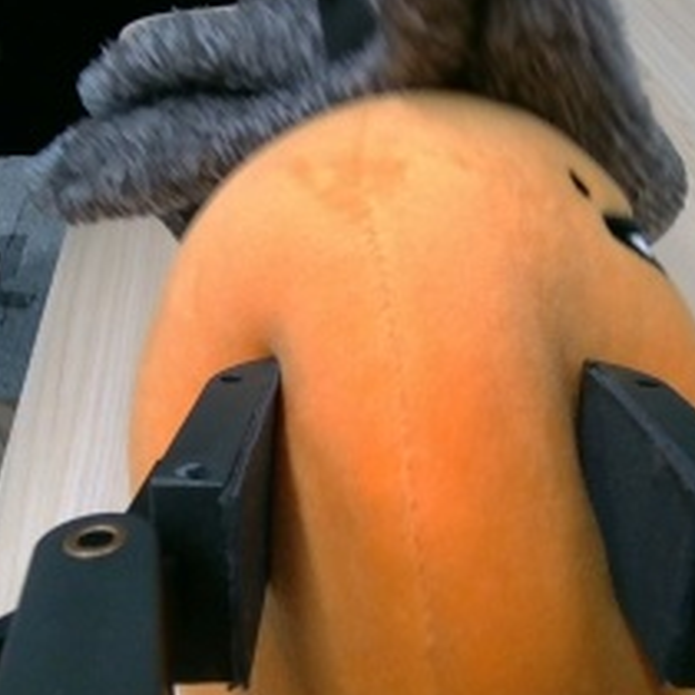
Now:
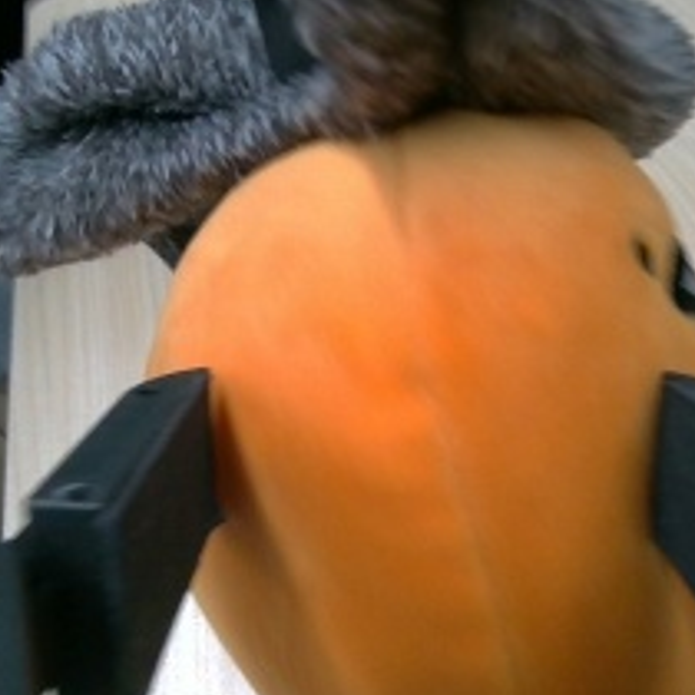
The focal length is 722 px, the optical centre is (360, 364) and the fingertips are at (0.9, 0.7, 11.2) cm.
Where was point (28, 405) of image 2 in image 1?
[32, 421]
